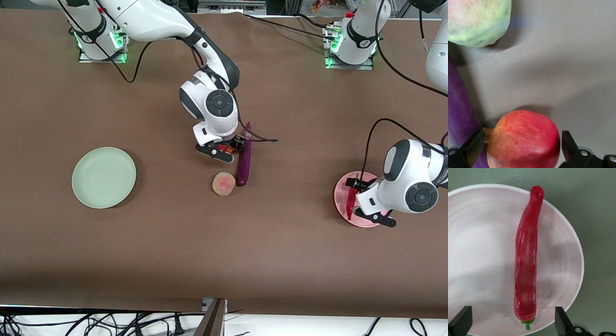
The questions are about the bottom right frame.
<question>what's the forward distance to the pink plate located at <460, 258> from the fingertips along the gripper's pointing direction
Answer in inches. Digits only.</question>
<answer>0.5</answer>
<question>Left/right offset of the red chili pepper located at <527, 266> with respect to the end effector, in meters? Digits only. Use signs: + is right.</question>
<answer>+0.015</answer>
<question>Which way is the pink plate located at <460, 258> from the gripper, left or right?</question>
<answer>left</answer>
